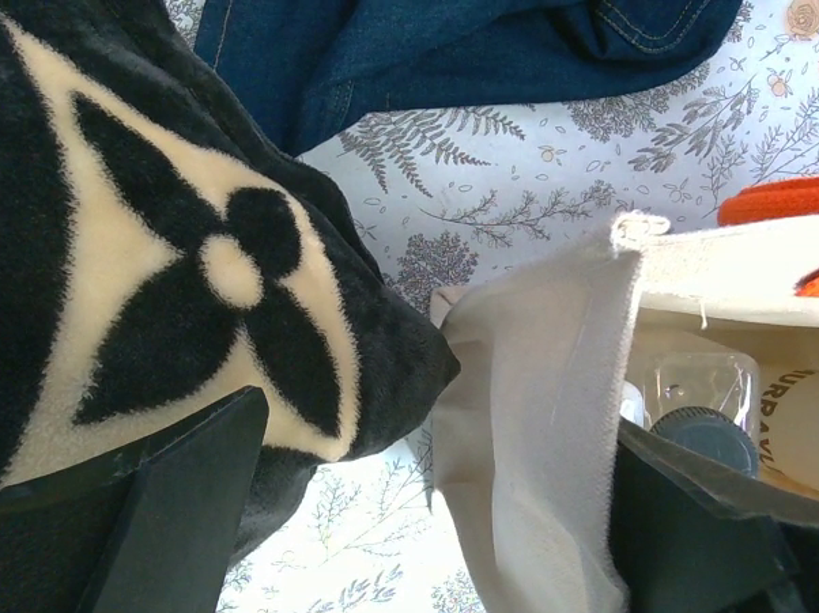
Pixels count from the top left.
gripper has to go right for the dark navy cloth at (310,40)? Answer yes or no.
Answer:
No
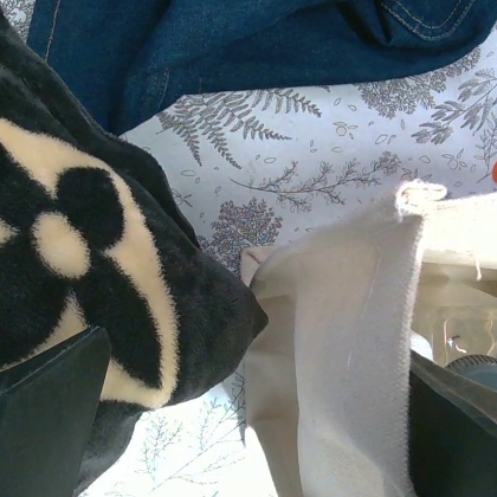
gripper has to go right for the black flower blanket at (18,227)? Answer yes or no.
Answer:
No
